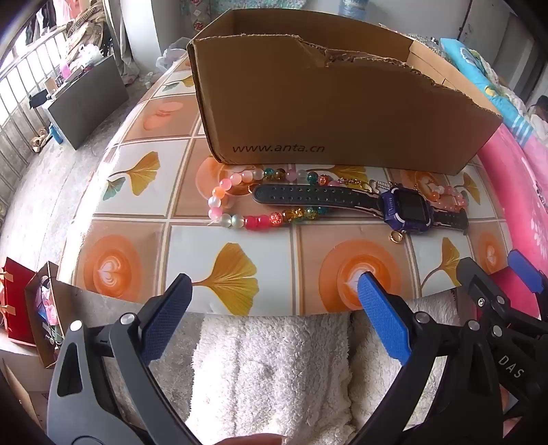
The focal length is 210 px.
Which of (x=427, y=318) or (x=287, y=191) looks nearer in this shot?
(x=427, y=318)

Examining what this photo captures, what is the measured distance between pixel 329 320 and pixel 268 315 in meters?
0.06

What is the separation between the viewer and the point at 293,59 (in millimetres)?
96

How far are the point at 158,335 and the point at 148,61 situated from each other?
198.8 centimetres

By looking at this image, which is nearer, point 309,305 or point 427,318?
point 427,318

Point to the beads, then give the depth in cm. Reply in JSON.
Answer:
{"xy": [214, 213], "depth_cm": 15.3}

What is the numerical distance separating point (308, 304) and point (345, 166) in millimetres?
130

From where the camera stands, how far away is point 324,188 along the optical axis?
0.538 ft

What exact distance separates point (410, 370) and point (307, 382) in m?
0.12

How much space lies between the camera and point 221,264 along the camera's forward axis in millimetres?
143

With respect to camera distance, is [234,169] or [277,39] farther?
[234,169]

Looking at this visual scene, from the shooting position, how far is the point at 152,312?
0.227 feet

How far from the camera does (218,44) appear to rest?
84 millimetres

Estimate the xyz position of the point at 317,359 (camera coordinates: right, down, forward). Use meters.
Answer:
(0.034, 0.115, 0.140)

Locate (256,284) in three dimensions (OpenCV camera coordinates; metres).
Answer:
(-0.013, 0.046, 0.138)

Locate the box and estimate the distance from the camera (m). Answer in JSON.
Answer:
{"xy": [308, 112], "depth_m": 0.134}

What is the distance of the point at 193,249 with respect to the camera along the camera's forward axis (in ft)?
0.48

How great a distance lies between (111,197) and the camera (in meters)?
0.16

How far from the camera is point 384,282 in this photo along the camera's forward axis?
0.14 metres
